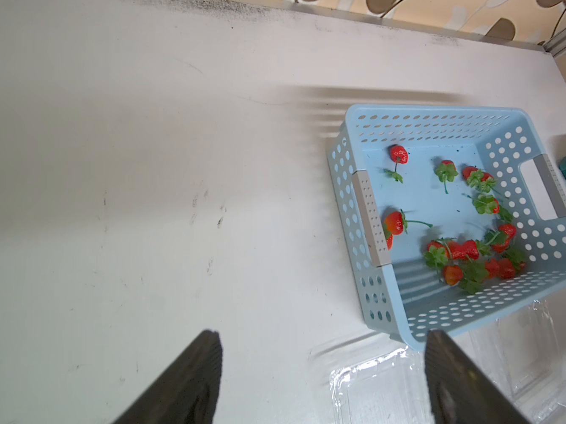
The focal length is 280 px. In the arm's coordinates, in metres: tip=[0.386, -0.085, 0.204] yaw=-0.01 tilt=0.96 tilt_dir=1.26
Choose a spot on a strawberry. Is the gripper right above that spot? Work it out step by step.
Strawberry: at (453, 273)
Spot straight below the gripper: (243, 329)
Error right in the image ≈ 0.239 m
Error up in the image ≈ 0.054 m
Image right, in the arm's axes = (cos(yaw), sin(yaw)) = (cos(-0.01), sin(-0.01)) = (1.000, -0.010)
Image up, in the arm's axes = (-sin(yaw), cos(yaw)) = (0.010, 1.000)
Move = error right * image right + error up * image up = 0.239 * (1.000, -0.010) + 0.054 * (0.010, 1.000) = (0.240, 0.052) m
Goal = tip + move = (0.386, -0.085) + (0.240, 0.052) = (0.626, -0.033) m
Length of the move = sqrt(0.240^2 + 0.052^2) = 0.246 m
Lined up (within 0.02 m)? 0.246 >= 0.02, so no
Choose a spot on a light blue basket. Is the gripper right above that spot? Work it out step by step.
Light blue basket: at (487, 138)
Spot straight below the gripper: (243, 329)
Error right in the image ≈ 0.332 m
Error up in the image ≈ 0.244 m
Image right, in the arm's axes = (cos(yaw), sin(yaw)) = (cos(-0.01), sin(-0.01)) = (1.000, -0.010)
Image up, in the arm's axes = (-sin(yaw), cos(yaw)) = (0.010, 1.000)
Move = error right * image right + error up * image up = 0.332 * (1.000, -0.010) + 0.244 * (0.010, 1.000) = (0.334, 0.241) m
Goal = tip + move = (0.386, -0.085) + (0.334, 0.241) = (0.720, 0.156) m
Length of the move = sqrt(0.334^2 + 0.241^2) = 0.412 m
Lined up (within 0.02 m)? 0.412 >= 0.02, so no
